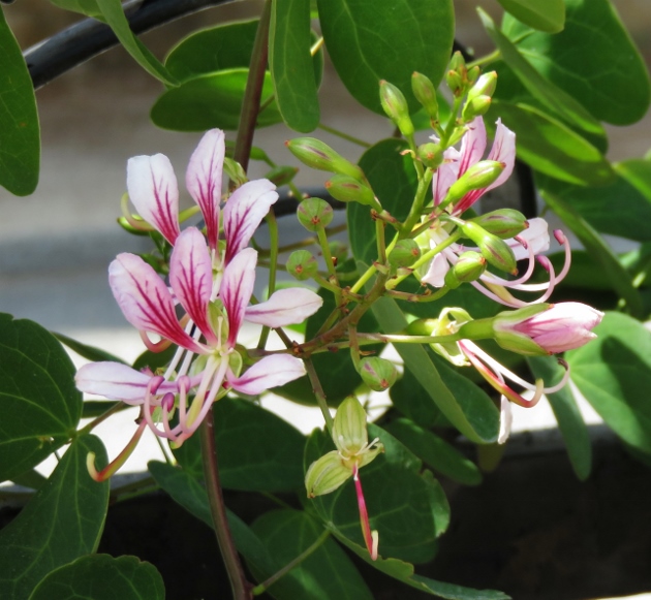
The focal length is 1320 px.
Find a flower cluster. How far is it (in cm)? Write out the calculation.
Pixel: (197, 296)
Edge pixels: (182, 442), (210, 132)
Size in pixels = √((210 - 182)² + (442 - 132)²) = 311 px
Real size ≈ 6.1 cm
Depth = focal length × real size / size in pixels = 1320 × 6.1 / 311 = 25.9 cm
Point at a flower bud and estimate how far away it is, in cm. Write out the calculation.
Pixel: (546, 327)
Edge pixels: (494, 334), (600, 321)
Size in pixels = √((600 - 494)² + (334 - 321)²) = 107 px
Real size ≈ 2.1 cm
Depth = focal length × real size / size in pixels = 1320 × 2.1 / 107 = 25.9 cm
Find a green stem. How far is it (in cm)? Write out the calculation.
Pixel: (290, 565)
Edge pixels: (253, 595), (329, 533)
Size in pixels = √((329 - 253)² + (595 - 533)²) = 98 px
Real size ≈ 2.3 cm
Depth = focal length × real size / size in pixels = 1320 × 2.3 / 98 = 31.0 cm
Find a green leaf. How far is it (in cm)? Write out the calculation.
Pixel: (439, 389)
Edge pixels: (374, 304), (495, 440)
Size in pixels = √((495 - 374)² + (440 - 304)²) = 182 px
Real size ≈ 4.0 cm
Depth = focal length × real size / size in pixels = 1320 × 4.0 / 182 = 29.0 cm
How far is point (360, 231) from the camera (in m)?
0.339
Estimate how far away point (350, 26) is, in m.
0.309
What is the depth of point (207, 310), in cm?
26.3
